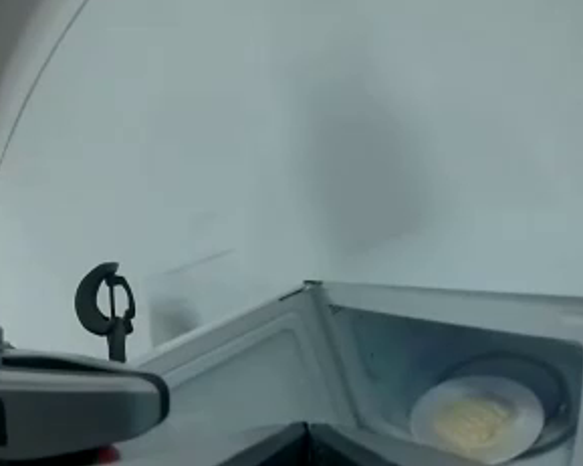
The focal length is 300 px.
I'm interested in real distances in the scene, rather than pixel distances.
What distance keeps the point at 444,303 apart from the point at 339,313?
0.608ft

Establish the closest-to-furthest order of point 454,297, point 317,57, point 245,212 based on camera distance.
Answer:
point 454,297 → point 317,57 → point 245,212

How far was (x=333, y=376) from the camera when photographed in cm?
37.7

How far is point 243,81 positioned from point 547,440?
85.6 centimetres

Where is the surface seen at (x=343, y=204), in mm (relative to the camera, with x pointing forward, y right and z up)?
(648, 112, 62)

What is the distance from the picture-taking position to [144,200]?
0.972 meters

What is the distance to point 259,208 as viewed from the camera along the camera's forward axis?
0.756 metres

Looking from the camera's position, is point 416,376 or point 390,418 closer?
point 390,418

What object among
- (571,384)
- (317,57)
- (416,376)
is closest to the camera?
(571,384)

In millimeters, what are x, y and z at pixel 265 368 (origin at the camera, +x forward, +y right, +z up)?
(340, -33, -160)

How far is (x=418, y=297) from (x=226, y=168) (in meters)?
0.654

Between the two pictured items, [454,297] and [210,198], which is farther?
[210,198]

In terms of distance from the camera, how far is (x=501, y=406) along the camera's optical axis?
0.865 ft

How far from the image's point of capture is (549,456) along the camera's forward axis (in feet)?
0.621

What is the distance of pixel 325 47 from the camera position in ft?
1.971

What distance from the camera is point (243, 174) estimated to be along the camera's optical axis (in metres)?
0.762

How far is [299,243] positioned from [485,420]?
53.2 cm

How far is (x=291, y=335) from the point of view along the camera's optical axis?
0.355 m

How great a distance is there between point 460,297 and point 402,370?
294 millimetres

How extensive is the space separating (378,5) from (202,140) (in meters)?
0.531

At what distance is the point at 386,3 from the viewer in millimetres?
524

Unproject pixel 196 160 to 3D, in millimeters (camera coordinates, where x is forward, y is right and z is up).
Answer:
(829, -262, 203)
